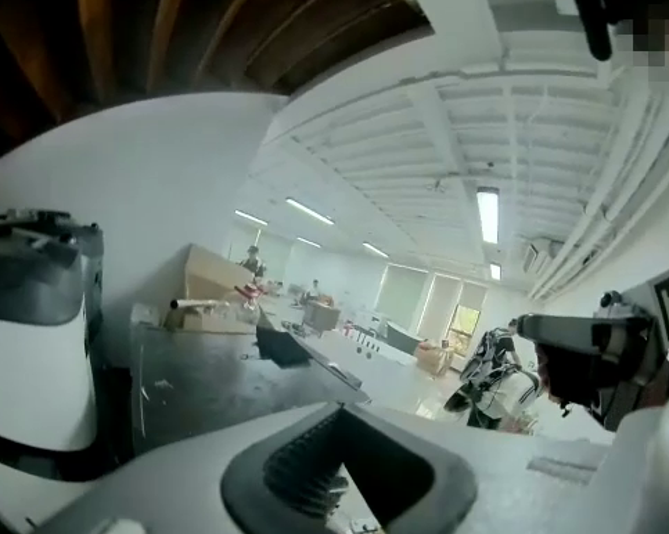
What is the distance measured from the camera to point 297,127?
1740 mm

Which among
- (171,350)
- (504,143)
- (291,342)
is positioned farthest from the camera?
(504,143)

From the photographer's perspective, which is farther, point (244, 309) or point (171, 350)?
point (244, 309)

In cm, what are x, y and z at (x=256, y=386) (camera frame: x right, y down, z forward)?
(-19.7, 29.4, 44.8)

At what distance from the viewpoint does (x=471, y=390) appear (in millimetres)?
1387

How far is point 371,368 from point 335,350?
0.728 meters

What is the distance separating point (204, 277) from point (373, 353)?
2.511 metres

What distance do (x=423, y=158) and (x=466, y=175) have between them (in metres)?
0.449

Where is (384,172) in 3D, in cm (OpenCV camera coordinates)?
(59.2, -116.0, 243.8)

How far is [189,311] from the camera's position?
80.1 cm

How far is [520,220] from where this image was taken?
2023 millimetres

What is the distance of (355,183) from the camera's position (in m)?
2.969

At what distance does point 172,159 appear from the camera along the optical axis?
3.640 ft

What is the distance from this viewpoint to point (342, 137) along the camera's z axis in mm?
2039

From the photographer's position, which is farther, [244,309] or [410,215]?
[410,215]

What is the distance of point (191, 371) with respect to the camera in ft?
1.342

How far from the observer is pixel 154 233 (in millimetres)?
1134

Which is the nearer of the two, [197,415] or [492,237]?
[197,415]

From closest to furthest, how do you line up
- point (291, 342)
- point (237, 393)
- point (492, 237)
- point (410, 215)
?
point (237, 393) → point (291, 342) → point (492, 237) → point (410, 215)

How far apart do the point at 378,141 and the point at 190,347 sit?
2.214m

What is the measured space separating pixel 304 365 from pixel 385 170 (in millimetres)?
2392

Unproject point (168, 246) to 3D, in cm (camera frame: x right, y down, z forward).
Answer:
(-112.4, -17.2, 121.8)

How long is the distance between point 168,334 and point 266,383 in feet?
1.235
